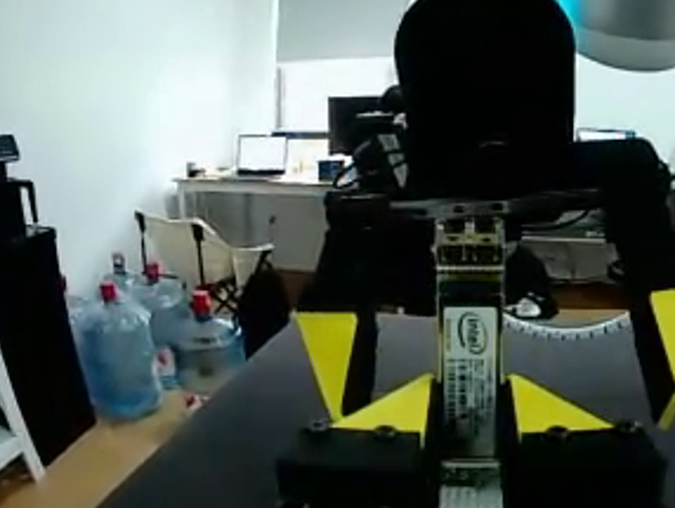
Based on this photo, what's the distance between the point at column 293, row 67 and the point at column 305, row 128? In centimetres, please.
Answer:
42 centimetres
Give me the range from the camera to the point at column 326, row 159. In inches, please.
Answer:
109 inches
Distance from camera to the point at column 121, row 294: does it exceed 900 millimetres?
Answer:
Yep
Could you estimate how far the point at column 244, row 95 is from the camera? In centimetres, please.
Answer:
327 centimetres
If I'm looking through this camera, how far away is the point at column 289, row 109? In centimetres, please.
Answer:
321 centimetres
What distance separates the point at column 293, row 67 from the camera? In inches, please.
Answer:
123 inches
